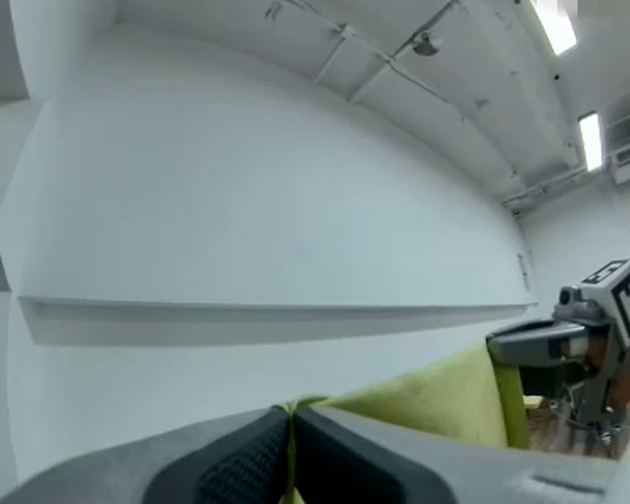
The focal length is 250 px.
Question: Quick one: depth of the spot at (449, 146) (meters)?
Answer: 2.385

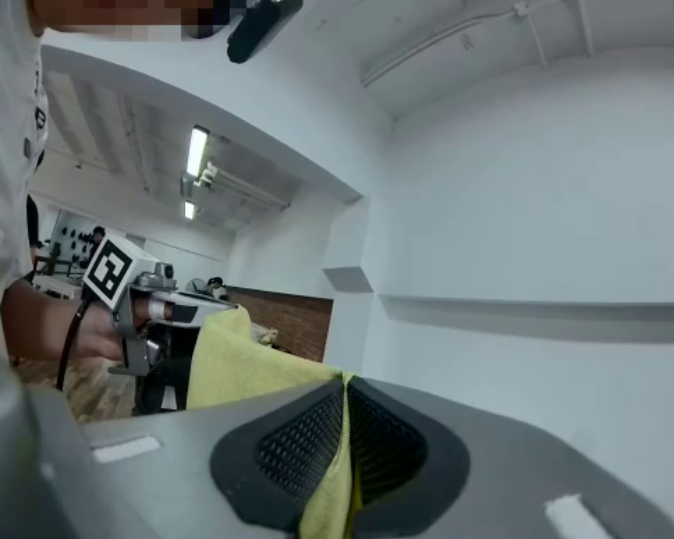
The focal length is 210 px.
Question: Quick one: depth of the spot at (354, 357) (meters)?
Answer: 1.270

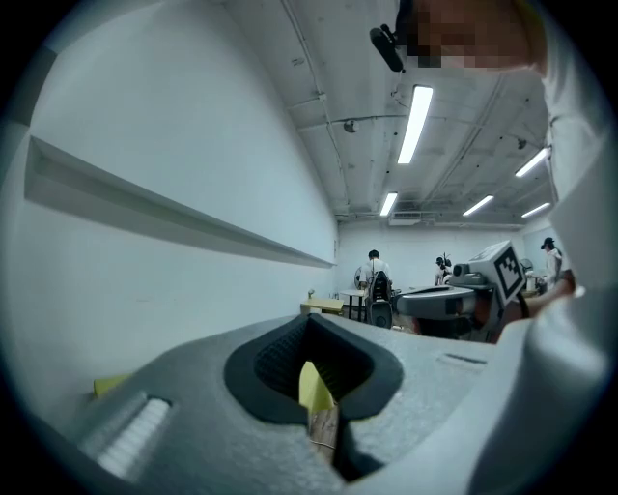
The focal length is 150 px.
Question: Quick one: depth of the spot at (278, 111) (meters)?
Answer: 1.164

